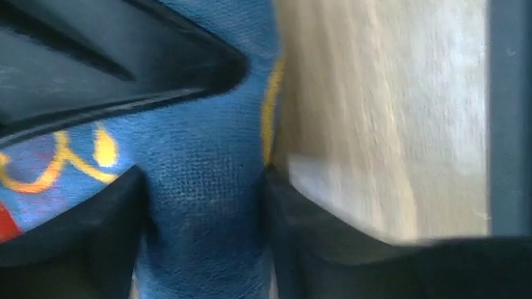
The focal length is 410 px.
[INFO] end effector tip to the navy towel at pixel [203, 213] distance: 0.03m
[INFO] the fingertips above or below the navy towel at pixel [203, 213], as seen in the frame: above
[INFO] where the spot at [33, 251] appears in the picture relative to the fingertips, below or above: below
